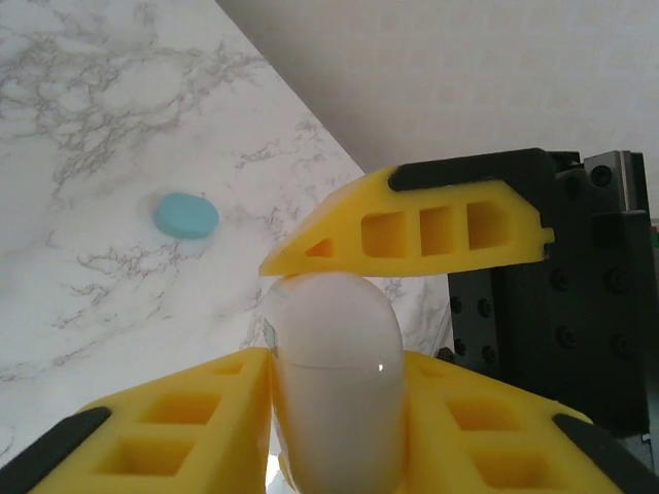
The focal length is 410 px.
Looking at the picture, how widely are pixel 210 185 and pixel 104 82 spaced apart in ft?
0.50

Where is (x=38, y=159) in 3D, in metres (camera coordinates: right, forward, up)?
(-0.254, 0.352, 0.077)

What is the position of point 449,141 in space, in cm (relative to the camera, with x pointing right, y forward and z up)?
(19.5, 63.7, 16.7)

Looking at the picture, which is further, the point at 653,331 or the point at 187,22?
the point at 187,22

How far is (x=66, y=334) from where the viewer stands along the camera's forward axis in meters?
0.31

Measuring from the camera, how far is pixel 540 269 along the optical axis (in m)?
0.12

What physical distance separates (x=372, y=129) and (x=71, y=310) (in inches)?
20.60

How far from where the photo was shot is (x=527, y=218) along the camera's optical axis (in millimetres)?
89

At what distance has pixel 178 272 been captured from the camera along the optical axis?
38.8cm

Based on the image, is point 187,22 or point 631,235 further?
point 187,22

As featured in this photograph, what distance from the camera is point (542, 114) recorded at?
1.828 feet

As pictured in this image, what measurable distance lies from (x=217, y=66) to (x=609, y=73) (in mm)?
504

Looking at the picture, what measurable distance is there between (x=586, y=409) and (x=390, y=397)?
0.06 metres

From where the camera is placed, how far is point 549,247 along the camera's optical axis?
0.294 ft

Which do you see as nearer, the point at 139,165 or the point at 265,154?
the point at 139,165

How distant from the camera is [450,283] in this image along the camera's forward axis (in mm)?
150

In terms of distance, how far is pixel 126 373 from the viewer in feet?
1.06
